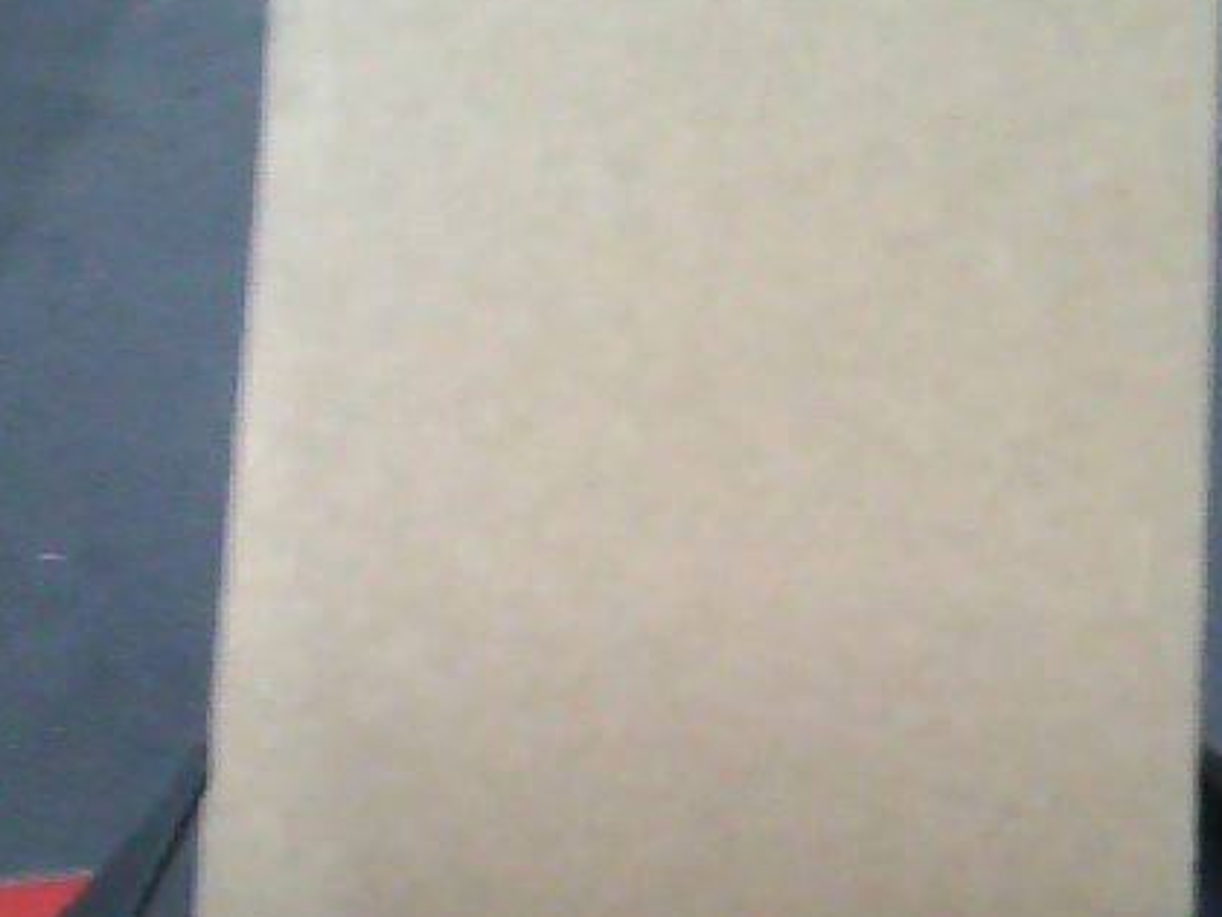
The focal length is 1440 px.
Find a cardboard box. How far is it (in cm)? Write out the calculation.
Position in the image: (717, 464)
Opposite edges: (233, 477), (1204, 506)
Apparent span = √((1204 - 233)² + (506 - 477)²) = 971 px
Real span ≈ 5.5 cm
Distance from the camera = focal length · real span / apparent span = 1440 · 5.5 / 971 = 8.2 cm
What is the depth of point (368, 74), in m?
0.084
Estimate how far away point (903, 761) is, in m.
0.080
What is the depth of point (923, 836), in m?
0.080
